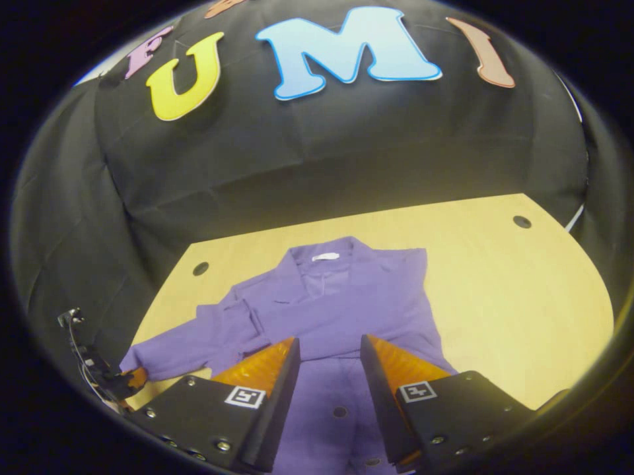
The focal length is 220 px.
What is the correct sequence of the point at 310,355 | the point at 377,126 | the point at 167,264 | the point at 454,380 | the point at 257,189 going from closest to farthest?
the point at 454,380 → the point at 310,355 → the point at 377,126 → the point at 257,189 → the point at 167,264

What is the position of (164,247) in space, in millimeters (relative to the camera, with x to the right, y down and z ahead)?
(-712, 30, 833)

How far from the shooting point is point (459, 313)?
253 mm

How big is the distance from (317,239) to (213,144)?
0.398m

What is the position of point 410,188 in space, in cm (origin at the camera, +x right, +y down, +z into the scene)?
(23.2, -14.5, 50.0)

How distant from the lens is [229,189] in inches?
22.40

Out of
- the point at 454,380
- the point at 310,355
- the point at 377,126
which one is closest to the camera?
the point at 454,380

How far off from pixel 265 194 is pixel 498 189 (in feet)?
2.204

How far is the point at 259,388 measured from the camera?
0.074 metres

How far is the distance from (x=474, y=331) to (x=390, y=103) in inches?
19.43

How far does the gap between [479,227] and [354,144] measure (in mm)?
350

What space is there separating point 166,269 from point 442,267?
3.844 feet

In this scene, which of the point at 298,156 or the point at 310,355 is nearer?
the point at 310,355

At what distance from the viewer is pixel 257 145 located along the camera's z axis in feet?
1.549

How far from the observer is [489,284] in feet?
0.887

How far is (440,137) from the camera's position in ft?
1.294

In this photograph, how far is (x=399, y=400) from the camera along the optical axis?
60 mm

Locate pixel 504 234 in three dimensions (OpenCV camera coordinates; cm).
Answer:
(40.9, -2.2, 34.8)

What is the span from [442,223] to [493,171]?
25.7 centimetres

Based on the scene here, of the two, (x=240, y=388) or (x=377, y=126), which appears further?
(x=377, y=126)

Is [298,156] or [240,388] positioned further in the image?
[298,156]

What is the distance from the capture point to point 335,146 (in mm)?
452

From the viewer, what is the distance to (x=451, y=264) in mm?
337
